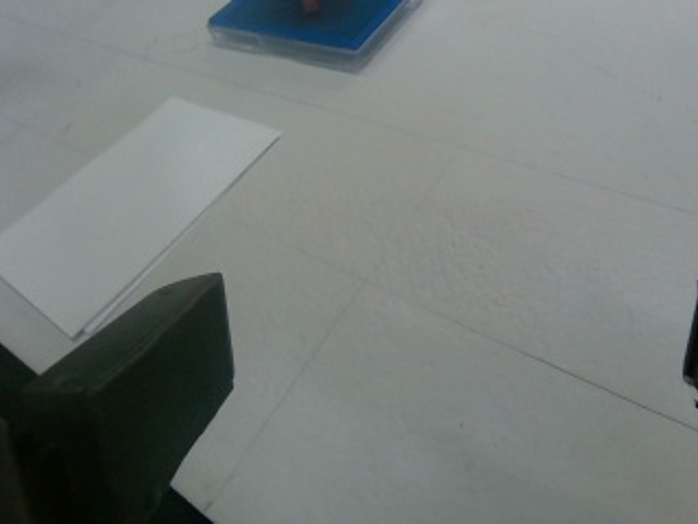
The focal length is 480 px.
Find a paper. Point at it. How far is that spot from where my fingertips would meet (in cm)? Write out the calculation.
Where the fingertips would meet: pixel (451, 289), depth ≈ 11.2 cm
Paper: pixel (131, 215), depth ≈ 26.6 cm
Forward = object depth - fingertip depth = 26.6 - 11.2 = 15.4 cm
Right of the fingertips ≈ -16.7 cm
Down from the fingertips ≈ -3.3 cm
Distance = sqrt(forward^2 + right^2 + down^2) = sqrt(15.4^2 + (-16.7)^2 + (-3.3)^2) = 23.0 cm
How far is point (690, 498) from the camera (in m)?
0.15
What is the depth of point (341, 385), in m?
0.19
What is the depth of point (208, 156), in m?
0.28
